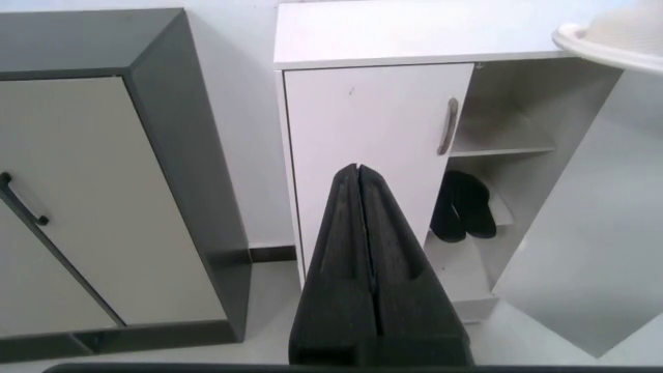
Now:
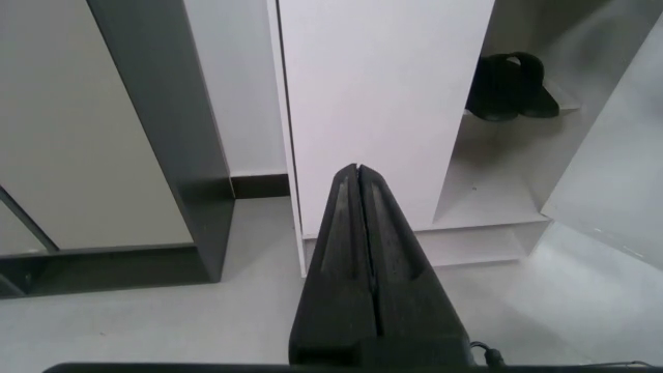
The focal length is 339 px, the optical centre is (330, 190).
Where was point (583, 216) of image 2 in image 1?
[521, 299]
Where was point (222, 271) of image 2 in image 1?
[245, 331]
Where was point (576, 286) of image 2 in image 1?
[522, 344]
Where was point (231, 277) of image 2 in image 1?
[253, 336]
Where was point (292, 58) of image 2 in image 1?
[304, 223]
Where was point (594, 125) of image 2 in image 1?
[523, 242]
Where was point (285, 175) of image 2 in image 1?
[293, 244]
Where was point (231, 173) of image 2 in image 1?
[249, 244]
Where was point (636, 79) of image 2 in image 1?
[546, 220]
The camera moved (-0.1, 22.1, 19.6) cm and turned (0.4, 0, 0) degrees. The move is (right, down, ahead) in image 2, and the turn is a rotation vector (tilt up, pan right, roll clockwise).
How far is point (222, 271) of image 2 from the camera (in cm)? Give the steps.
Same point in image 1: (245, 331)
Lens distortion: small
With the camera's turn undone = (245, 331) rotated by (-0.4, 0, 0) degrees = (245, 334)
Shift in y = 334 - 271 = 63 px
Pixels from centre = 334 - 190 = 144 px
Depth = (focal length · move down - pixels from centre · move ahead) / shift = (339 · 22.1 - 144 · 19.6) / 63 = (7491.9 - 2822.4) / 63 = 4669.5 / 63 = 74.1 cm
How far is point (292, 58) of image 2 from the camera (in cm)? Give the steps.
Same point in image 1: (304, 223)
Lens distortion: small
With the camera's turn undone = (304, 223) rotated by (-0.4, 0, 0) degrees = (304, 225)
Shift in y = 225 - 58 = 167 px
Pixels from centre = 225 - 190 = 35 px
Depth = (focal length · move down - pixels from centre · move ahead) / shift = (339 · 22.1 - 35 · 19.6) / 167 = (7491.9 - 686) / 167 = 6805.9 / 167 = 40.8 cm
